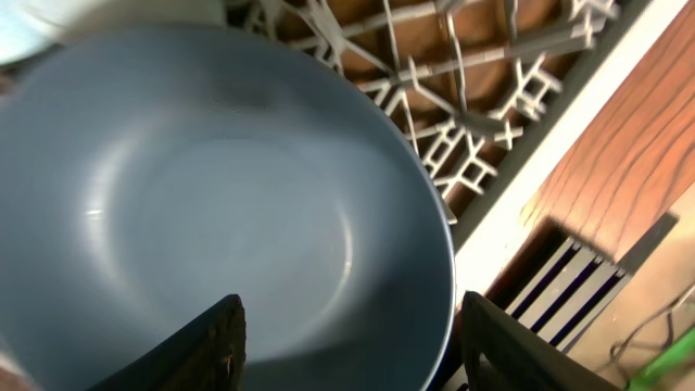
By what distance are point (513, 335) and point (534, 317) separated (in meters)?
0.239

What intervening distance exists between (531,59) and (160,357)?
0.801 feet

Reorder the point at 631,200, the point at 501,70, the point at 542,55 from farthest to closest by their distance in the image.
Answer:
the point at 631,200
the point at 501,70
the point at 542,55

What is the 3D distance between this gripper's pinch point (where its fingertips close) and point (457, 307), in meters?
0.230

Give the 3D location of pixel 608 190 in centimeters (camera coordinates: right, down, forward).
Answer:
(19.4, -0.2, 25.6)

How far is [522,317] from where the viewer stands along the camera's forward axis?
0.883 feet

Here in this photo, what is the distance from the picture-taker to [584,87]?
21.3 cm

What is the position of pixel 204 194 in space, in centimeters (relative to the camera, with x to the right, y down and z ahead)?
(-8.1, 0.1, 20.5)

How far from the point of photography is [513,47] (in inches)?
8.60

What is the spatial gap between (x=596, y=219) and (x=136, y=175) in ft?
1.031

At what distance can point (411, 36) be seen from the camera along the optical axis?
233 millimetres

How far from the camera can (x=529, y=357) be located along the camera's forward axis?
0.062 meters

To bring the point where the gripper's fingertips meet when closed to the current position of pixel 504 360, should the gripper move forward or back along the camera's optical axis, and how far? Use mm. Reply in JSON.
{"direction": "back", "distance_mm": 24}

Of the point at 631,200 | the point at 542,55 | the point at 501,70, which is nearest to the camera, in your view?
the point at 542,55

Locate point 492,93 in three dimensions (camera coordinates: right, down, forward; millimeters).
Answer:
(102, -69, 241)

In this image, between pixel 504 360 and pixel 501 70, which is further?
pixel 501 70

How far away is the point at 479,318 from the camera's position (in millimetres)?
83

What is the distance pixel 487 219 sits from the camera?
24.1 cm

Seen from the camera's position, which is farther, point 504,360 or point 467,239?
point 467,239

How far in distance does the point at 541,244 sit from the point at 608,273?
0.155 feet

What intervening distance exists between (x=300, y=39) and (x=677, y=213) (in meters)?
0.301

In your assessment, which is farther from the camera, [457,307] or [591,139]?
[457,307]

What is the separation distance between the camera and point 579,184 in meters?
0.256

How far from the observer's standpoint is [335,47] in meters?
0.228

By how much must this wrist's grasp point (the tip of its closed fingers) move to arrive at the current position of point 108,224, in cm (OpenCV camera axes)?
(-13.3, -1.8, 10.3)

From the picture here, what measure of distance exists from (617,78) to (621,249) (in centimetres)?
13.4

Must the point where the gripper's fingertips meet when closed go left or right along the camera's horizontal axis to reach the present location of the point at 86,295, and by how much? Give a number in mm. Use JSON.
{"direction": "left", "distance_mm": 141}
